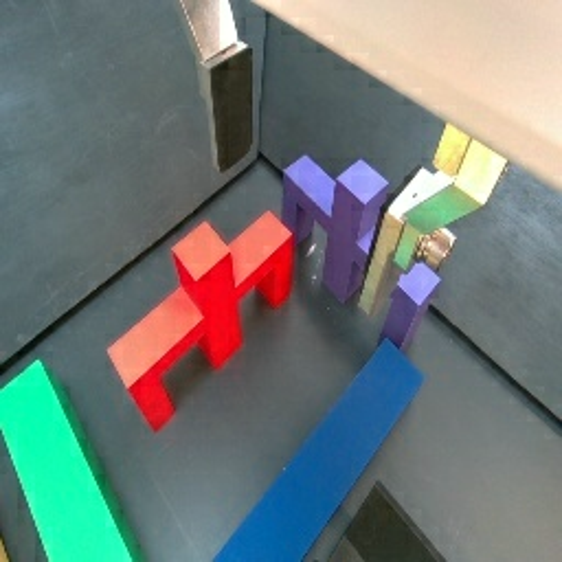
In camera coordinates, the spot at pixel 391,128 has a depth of 0.348 m.
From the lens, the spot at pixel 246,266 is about 0.275 m away.
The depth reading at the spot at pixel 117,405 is 0.291 m.
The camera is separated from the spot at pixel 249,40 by 0.420 m.
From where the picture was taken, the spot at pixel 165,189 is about 0.372 m away.
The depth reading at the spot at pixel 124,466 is 0.268 m.
